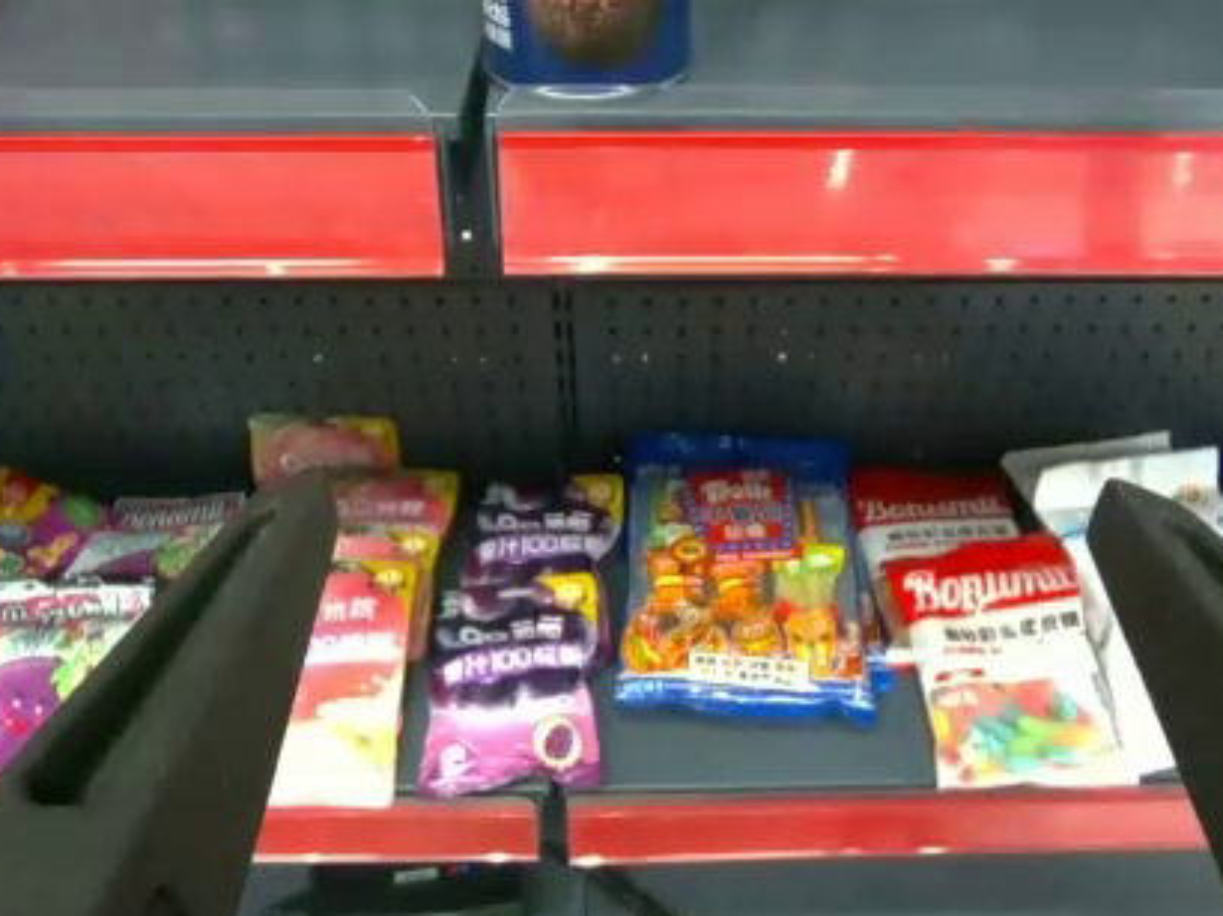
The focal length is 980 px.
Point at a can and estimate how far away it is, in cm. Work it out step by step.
Location: (598, 46)
Edge pixels: (484, 47), (690, 47)
Span in pixels = 690 - 484 = 206 px
Actual span ≈ 6.2 cm
Depth = focal length * actual span / span in pixels = 980 * 6.2 / 206 = 29.5 cm
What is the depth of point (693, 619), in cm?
62.8
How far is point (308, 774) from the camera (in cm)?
57.4
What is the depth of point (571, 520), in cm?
70.0
